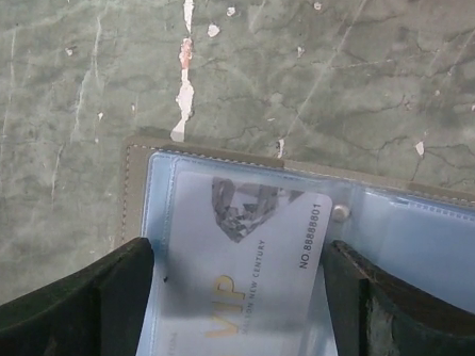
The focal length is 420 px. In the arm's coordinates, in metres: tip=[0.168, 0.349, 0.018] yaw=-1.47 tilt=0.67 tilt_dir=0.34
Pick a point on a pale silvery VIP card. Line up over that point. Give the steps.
Pale silvery VIP card: pixel (225, 297)
Spot straight below the gripper: (245, 245)
Offset right in the image ≈ -0.008 m
Offset up in the image ≈ -0.021 m
Image right, in the arm's axes = (cos(yaw), sin(yaw)) = (cos(-1.47), sin(-1.47)) = (0.101, -0.995)
Image up, in the arm's axes = (-sin(yaw), cos(yaw)) = (0.995, 0.101)
Move = offset right × image right + offset up × image up = -0.008 × (0.101, -0.995) + (-0.021) × (0.995, 0.101) = (-0.022, 0.006) m
New position = tip + move = (0.168, 0.349) + (-0.022, 0.006) = (0.146, 0.355) m
Length of the move = √((-0.022)² + 0.006²) = 0.023 m
Already lined up (within 0.02 m)? 0.023 ≥ 0.02, so no
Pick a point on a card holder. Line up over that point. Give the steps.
Card holder: pixel (448, 249)
Spot straight below the gripper: (245, 245)
Offset right in the image ≈ 0.069 m
Offset up in the image ≈ 0.001 m
Image right, in the arm's axes = (cos(yaw), sin(yaw)) = (cos(-1.47), sin(-1.47)) = (0.101, -0.995)
Image up, in the arm's axes = (-sin(yaw), cos(yaw)) = (0.995, 0.101)
Move = offset right × image right + offset up × image up = 0.069 × (0.101, -0.995) + 0.001 × (0.995, 0.101) = (0.008, -0.069) m
New position = tip + move = (0.168, 0.349) + (0.008, -0.069) = (0.176, 0.280) m
Length of the move = √(0.008² + (-0.069)²) = 0.069 m
Already lined up (within 0.02 m)? 0.069 ≥ 0.02, so no
